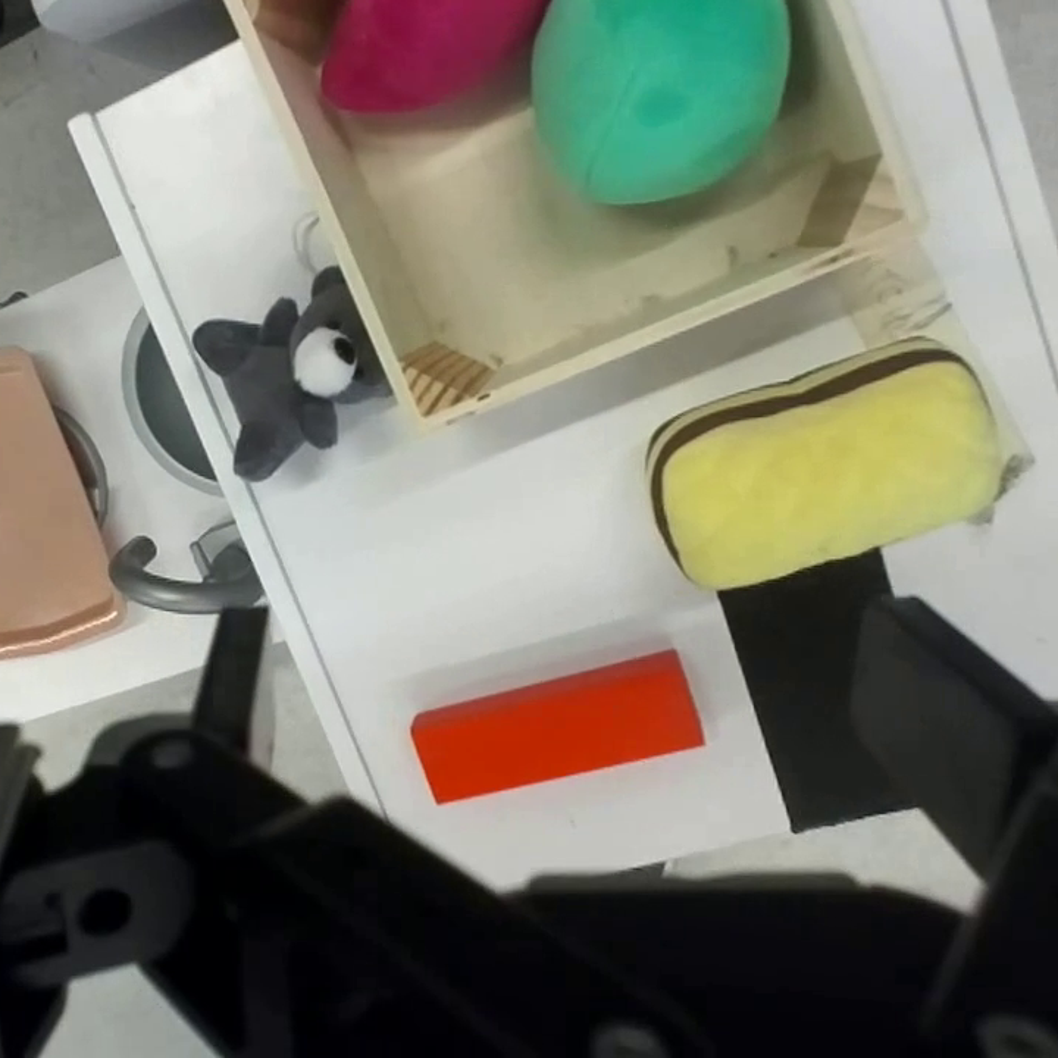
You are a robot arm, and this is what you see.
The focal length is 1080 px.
With the grey bear plush as the reference, the plush toy lies to the right in the picture.
Considering only the image's vertical axis, the way the box at pixel (525, 279) lies from the plush toy is up.
compared to the red block at pixel (562, 728), the plush toy is more to the right in this shot.
The horizontal direction the box at pixel (525, 279) must move in the image to reach the plush toy is right.
The answer for where the red block at pixel (562, 728) is vertically in the image relative to the plush toy is down.
The vertical direction in the picture that takes the red block at pixel (562, 728) to the grey bear plush is up.
